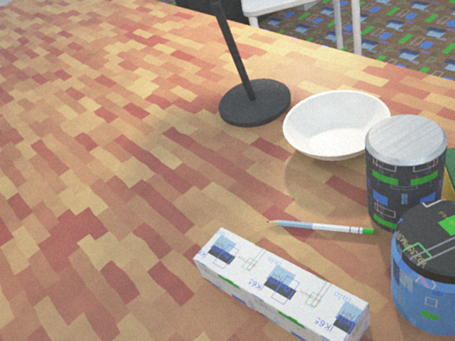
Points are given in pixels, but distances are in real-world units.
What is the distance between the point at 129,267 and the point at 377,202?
0.972ft

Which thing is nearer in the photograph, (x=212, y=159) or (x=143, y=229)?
(x=143, y=229)

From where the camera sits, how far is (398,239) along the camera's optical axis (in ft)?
1.166

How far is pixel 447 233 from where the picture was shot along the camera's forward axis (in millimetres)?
348

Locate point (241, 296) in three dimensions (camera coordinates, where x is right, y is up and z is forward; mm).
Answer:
(14, -128, 444)

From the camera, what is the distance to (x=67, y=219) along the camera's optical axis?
0.620 meters

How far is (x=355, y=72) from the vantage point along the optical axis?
0.708 metres

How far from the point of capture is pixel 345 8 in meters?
2.439

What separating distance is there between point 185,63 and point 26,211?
1.350 ft

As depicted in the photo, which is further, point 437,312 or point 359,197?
point 359,197

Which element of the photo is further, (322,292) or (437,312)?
(322,292)

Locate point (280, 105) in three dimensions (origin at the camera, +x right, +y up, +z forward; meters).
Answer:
(0.080, 0.098, 0.662)

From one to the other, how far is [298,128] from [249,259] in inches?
9.32

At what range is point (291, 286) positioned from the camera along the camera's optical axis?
41.3cm

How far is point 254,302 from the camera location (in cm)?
43.1

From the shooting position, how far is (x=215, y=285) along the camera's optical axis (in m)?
0.477

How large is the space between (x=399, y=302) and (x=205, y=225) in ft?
0.796
